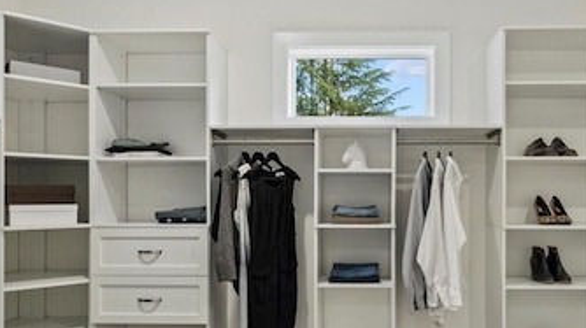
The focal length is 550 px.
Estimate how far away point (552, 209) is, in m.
3.22
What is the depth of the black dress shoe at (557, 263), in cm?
321.5
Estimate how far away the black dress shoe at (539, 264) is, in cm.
325.1
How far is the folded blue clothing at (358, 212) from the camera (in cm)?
321.5
